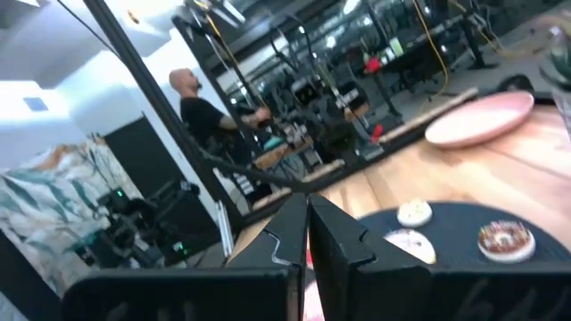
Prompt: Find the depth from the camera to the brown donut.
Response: 30.1cm

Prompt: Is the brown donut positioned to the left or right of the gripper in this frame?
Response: right

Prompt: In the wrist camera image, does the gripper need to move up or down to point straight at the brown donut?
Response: down

